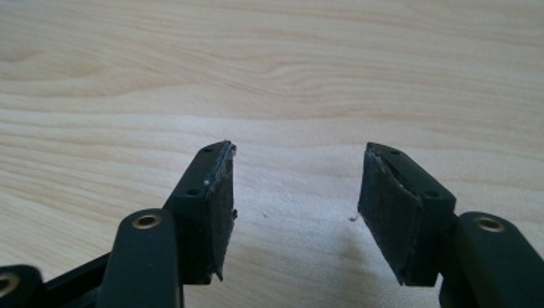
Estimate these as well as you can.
* **point 178,37 compared to point 53,151, nearer:** Point 53,151.
* **point 263,24 compared to point 421,301, nearer:** Point 421,301.
* **point 395,101 compared to point 420,27, nearer:** Point 395,101.
* **distance from camera to point 285,0:** 207 mm.
* **point 395,101–point 263,24 distance:** 93 mm.
* **line length point 178,37 to point 420,27:** 142 mm.
* **3D dist point 53,151 to point 421,301:** 170 mm.
